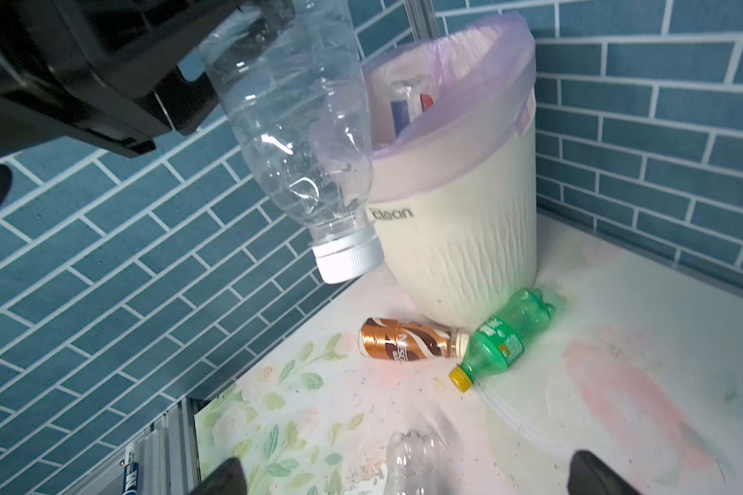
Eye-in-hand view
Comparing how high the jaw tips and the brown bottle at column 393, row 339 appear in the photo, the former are lower.
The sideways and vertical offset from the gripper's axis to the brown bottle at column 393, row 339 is 1.0 centimeters left and 19.7 centimeters down.
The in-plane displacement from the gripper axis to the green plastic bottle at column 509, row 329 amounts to 13.9 centimeters right and 14.9 centimeters down.
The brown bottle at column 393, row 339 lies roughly 38.7 centimeters from the fingertips.
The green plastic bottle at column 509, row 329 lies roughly 35.0 centimeters from the fingertips.
